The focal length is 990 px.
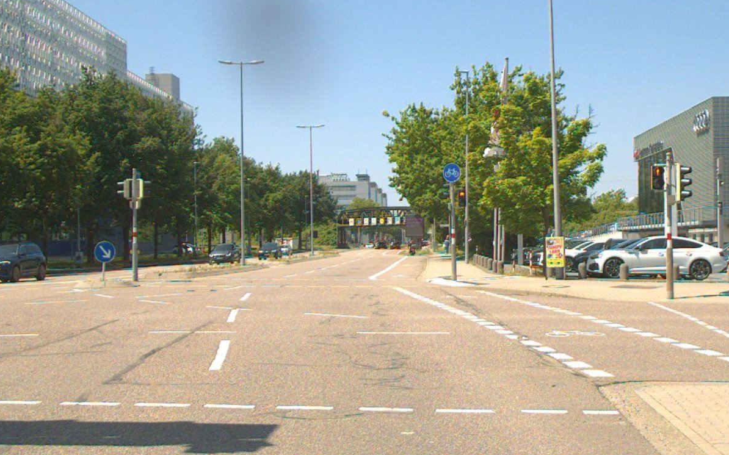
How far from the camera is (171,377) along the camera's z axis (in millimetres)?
10438

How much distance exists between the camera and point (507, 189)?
32.7 m

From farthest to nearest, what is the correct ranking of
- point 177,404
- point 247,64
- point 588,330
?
1. point 247,64
2. point 588,330
3. point 177,404

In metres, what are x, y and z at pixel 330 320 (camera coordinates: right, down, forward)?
(-0.58, 1.52, 16.94)

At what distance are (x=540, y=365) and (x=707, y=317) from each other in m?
6.86

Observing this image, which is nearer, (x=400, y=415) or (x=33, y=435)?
(x=33, y=435)

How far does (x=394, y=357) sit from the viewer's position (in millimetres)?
11862

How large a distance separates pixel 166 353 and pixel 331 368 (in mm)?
2587

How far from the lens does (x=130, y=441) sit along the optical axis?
716 cm

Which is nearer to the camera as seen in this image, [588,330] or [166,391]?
[166,391]

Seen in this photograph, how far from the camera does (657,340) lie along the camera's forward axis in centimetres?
1338

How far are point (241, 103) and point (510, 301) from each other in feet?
106

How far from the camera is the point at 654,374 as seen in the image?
10298 mm

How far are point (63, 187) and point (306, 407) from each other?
2520 inches

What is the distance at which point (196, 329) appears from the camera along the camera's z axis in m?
15.5

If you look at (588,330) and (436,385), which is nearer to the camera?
(436,385)

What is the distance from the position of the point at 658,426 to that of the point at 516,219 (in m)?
25.7

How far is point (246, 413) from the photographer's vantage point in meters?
8.33

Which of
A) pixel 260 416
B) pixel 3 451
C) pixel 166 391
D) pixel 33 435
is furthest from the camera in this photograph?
pixel 166 391

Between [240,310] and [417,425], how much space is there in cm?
1245

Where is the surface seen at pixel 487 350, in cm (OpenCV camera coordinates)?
(157, 150, 1249)

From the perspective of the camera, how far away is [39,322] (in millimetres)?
17326

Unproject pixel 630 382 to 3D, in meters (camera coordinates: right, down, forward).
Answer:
(2.71, 1.51, 9.89)
